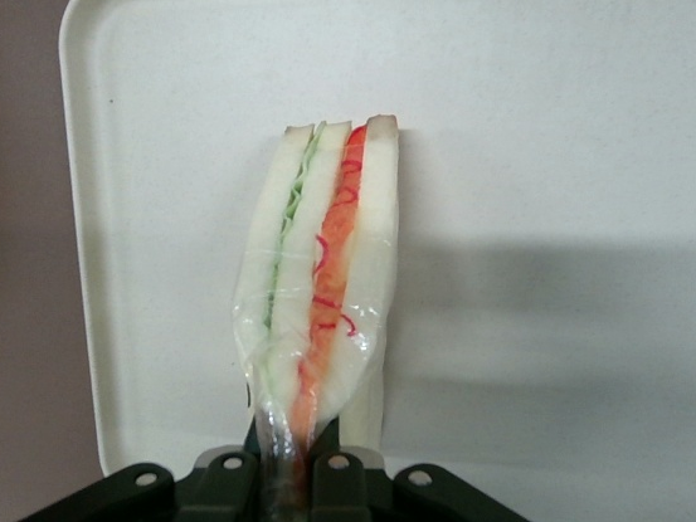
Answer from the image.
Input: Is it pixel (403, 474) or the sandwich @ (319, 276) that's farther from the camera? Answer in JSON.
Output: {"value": "sandwich @ (319, 276)"}
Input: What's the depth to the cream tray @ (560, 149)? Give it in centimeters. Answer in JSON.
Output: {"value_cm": 19.5}
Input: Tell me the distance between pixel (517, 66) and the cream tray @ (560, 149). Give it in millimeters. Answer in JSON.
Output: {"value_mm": 37}
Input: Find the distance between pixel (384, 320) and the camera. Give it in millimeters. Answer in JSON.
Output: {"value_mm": 140}
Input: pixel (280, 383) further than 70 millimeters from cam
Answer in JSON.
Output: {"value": true}
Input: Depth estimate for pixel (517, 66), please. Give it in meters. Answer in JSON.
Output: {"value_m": 0.192}
